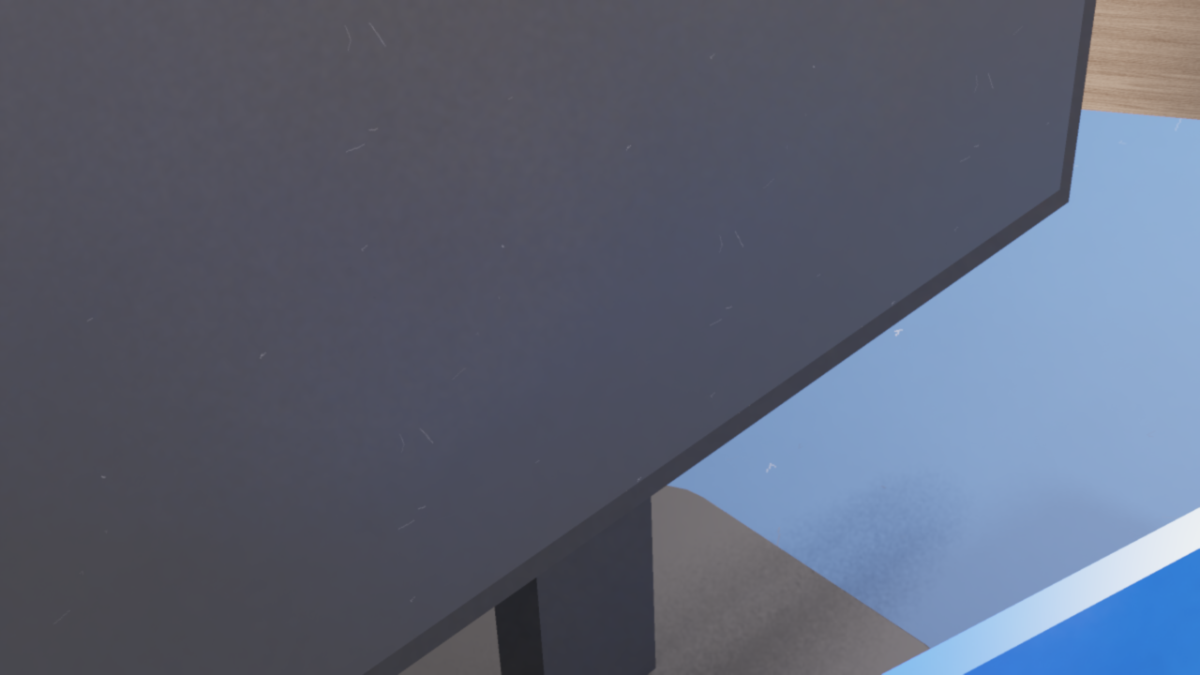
1. Please tell me the depth of the point at [910, 250] as seen from the camera. I need it in inches. Tell me briefly.
Depth: 28.7 in.
2. What is the true 3D distance from the point at [889, 320] to the point at [44, 305] (inches)? Answer in a sentence.
It's about 14.6 in.
3. How far into the scene is the point at [1016, 59], counting from the camera (inches)? Tell me briefly.
28.4 in, roughly.
4. Quick sanity check: the point at [277, 493] more than 10 in out from the camera? True or false?
true
5. which of the point at [44, 305] and the point at [889, 320] does the camera see from farther away
Answer in a sentence.
The point at [889, 320] is the more distant one.
6. What's the length of the vector from the point at [277, 493] to the point at [1016, 59] (inches)? Tell me briefly.
Estimated: 13.2 in.
